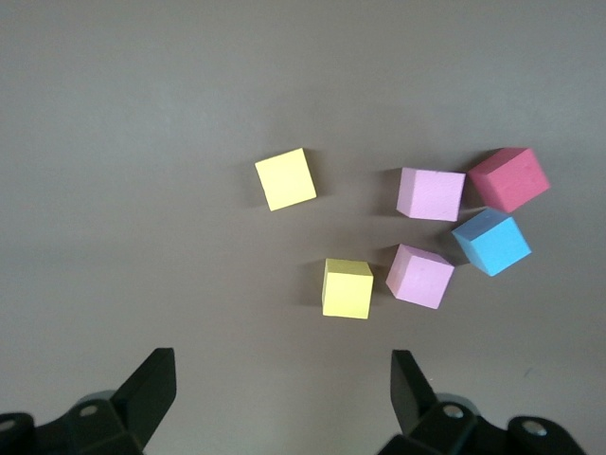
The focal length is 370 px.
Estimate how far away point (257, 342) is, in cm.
57.1
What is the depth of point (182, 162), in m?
0.506
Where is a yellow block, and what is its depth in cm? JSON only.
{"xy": [285, 175], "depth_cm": 45.2}
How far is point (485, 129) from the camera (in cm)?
50.0
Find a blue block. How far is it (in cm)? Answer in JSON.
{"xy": [490, 239], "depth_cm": 47.1}
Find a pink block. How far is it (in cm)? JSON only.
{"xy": [419, 275], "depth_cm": 48.4}
